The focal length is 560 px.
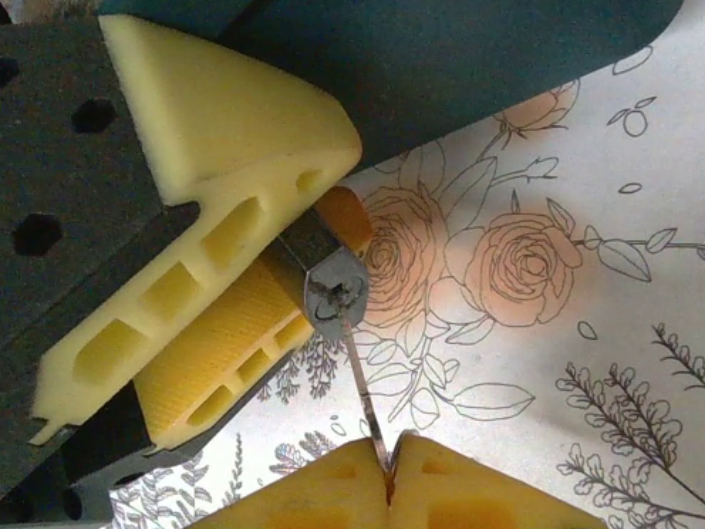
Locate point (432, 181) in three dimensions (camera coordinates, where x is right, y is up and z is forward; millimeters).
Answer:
(21, 22, 144)

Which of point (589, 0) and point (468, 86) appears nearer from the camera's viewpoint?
point (589, 0)

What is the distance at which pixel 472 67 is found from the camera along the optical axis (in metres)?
0.103

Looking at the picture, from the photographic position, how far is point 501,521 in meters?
0.070

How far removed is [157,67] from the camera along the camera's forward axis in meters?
0.075

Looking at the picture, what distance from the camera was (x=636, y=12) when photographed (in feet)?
0.305

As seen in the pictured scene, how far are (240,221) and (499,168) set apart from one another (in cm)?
7.3

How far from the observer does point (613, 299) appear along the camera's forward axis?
10.8cm

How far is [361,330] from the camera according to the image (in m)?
0.155

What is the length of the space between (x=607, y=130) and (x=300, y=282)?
73mm

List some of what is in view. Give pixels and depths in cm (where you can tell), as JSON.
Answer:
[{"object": "thin metal key", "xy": [360, 377]}, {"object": "small dark padlock", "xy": [331, 283], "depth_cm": 9.2}]

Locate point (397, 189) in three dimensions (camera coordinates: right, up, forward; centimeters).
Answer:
(1.2, 2.1, 15.3)

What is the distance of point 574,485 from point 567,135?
73 millimetres

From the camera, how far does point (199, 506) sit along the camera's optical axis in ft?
0.651

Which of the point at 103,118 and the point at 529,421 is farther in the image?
the point at 529,421

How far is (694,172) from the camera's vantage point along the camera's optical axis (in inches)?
3.95

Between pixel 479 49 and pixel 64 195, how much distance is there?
71 millimetres

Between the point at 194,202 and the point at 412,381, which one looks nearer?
the point at 194,202
